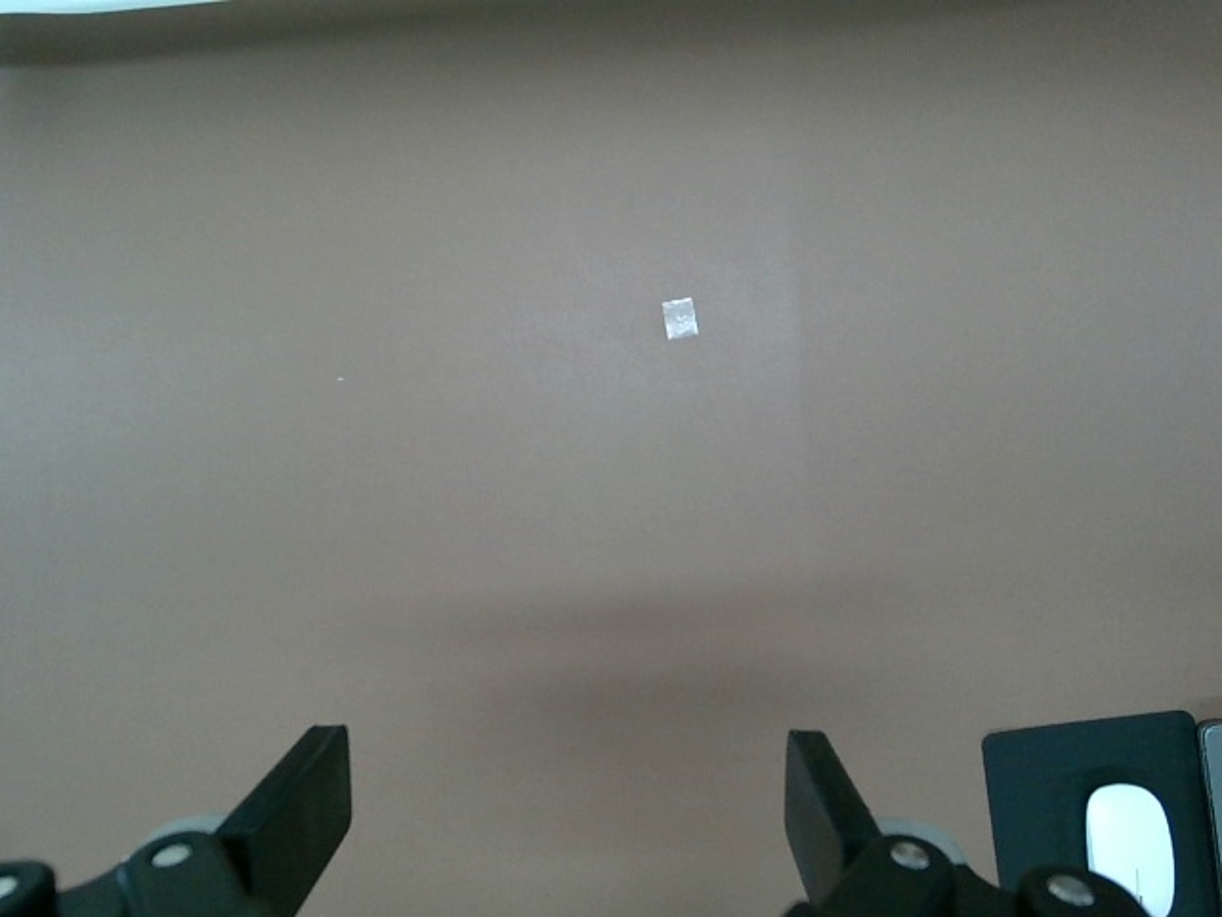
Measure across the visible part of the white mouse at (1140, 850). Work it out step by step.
Actual size ≈ 6.2 cm
Endpoints: (1087, 850), (1173, 850)
Apparent size = 1173 − 1087 = 86 px
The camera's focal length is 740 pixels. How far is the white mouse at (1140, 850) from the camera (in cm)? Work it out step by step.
Depth = focal length × actual size / apparent size = 740 × 6.2 / 86 = 53.3 cm
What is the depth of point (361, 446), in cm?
60.3
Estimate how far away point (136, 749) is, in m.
0.625
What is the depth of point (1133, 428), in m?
0.563
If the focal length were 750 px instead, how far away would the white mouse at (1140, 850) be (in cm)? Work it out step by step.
Depth = focal length × actual size / apparent size = 750 × 6.2 / 86 = 54.1 cm
